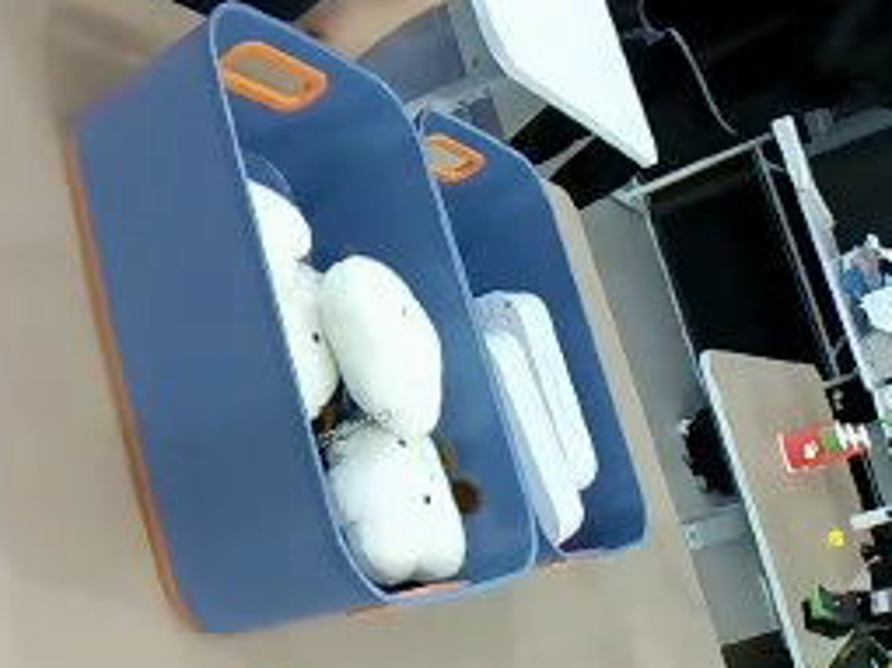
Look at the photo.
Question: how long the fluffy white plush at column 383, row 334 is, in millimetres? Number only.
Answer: 97

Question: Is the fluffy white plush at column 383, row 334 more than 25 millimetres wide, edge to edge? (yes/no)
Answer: Yes.

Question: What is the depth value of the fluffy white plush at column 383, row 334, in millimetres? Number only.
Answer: 605

